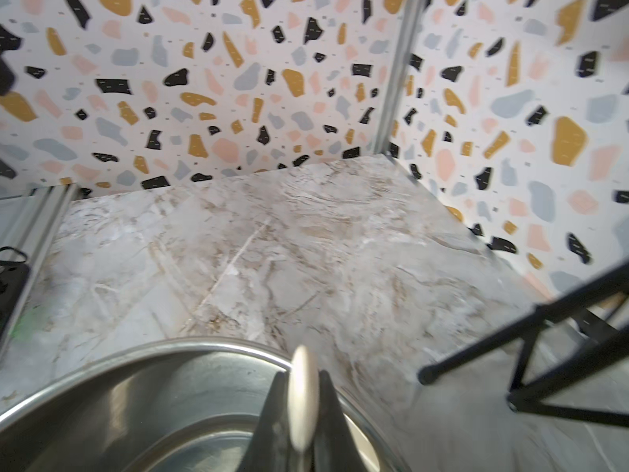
Prompt: Give me the depth of the point at (328, 416). In meters, please. No need to be exact.
Response: Approx. 0.07 m

Prompt: depth from camera for the point at (264, 392)
In meters, please. No need to be exact.
Response: Approx. 0.18 m

Prompt: How far away from the viewer does the point at (323, 73) sit (meters)? No need to be exact.
Response: Approx. 0.58 m

